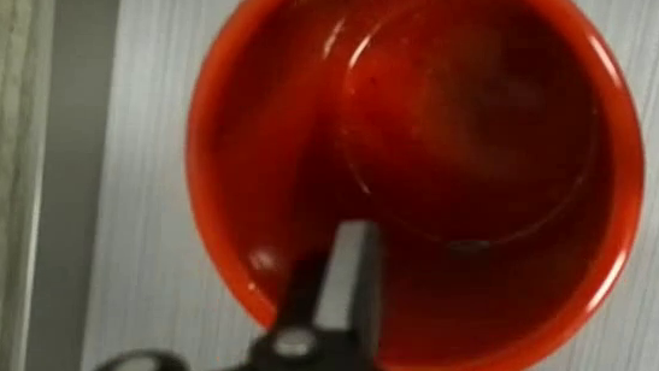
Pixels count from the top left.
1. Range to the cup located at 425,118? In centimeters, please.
23.2 centimeters or so.
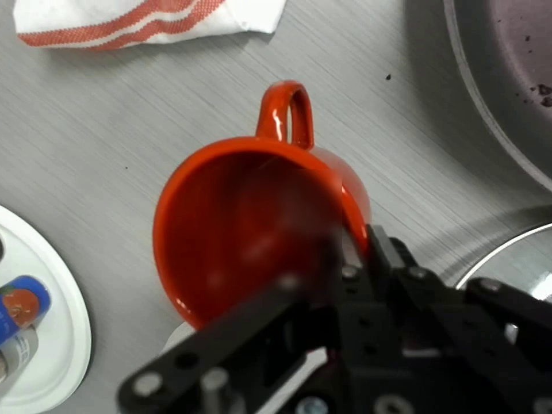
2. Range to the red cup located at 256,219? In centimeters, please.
22.2 centimeters or so.
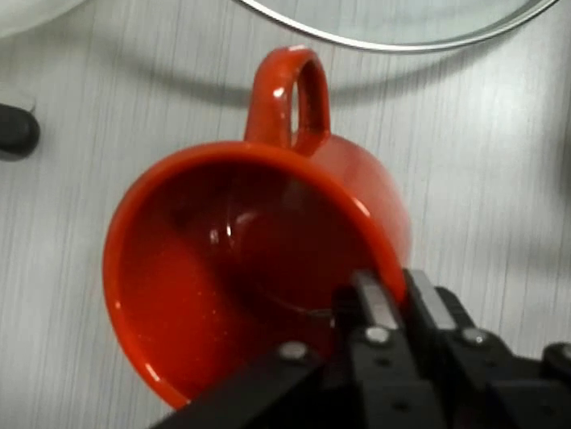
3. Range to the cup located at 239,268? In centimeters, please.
21.8 centimeters or so.
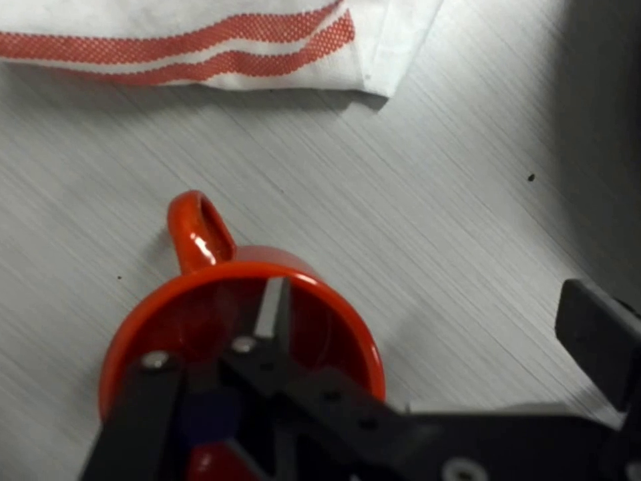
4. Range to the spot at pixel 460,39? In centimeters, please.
23.1 centimeters or so.
